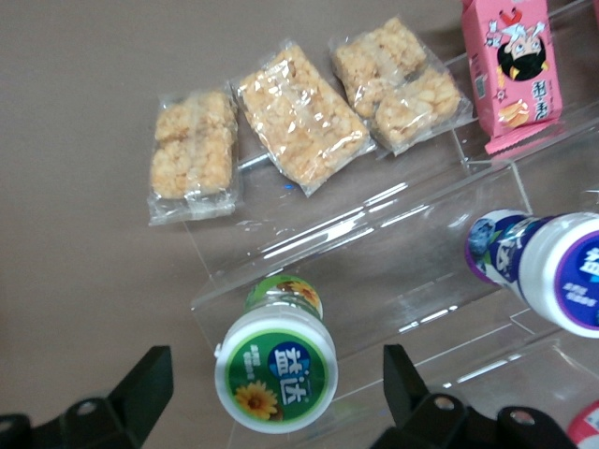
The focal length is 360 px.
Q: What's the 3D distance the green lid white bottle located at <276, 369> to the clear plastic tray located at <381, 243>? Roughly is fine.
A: 191 mm
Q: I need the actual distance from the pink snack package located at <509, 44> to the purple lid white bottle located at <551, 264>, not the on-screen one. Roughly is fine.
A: 171 mm
